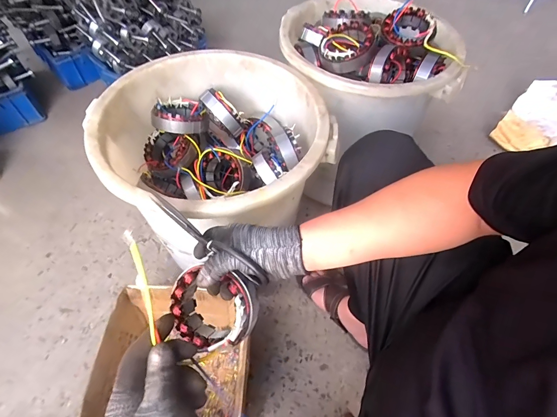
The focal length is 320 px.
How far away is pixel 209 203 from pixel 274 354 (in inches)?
20.62

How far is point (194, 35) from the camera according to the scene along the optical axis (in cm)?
125.0

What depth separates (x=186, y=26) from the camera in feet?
3.981

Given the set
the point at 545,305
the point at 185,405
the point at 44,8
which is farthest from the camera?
the point at 44,8

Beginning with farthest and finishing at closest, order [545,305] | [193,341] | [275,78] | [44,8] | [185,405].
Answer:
[44,8] > [275,78] > [193,341] > [185,405] > [545,305]

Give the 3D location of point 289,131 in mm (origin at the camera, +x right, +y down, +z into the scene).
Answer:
(21, -152, 634)

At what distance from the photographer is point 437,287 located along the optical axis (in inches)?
17.88

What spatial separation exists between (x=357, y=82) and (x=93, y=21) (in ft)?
3.033

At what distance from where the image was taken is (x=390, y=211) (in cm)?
39.3

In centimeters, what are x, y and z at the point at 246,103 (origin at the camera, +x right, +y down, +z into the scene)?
(-7.5, -24.7, 75.4)

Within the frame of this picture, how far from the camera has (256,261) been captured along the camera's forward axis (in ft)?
1.254

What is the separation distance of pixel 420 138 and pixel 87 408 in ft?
4.064

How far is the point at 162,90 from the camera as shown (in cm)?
68.9

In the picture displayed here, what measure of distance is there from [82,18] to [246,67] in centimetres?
78.9

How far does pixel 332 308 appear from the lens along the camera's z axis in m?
0.785

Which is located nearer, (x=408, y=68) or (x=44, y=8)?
(x=408, y=68)

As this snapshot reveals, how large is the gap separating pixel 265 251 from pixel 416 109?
0.492 metres

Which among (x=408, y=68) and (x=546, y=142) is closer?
(x=408, y=68)

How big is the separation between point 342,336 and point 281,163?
1.571 feet

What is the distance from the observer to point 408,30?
735 mm

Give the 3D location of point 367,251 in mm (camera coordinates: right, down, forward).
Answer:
(113, 54, 405)

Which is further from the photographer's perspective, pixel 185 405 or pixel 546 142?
pixel 546 142

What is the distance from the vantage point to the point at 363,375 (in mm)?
763
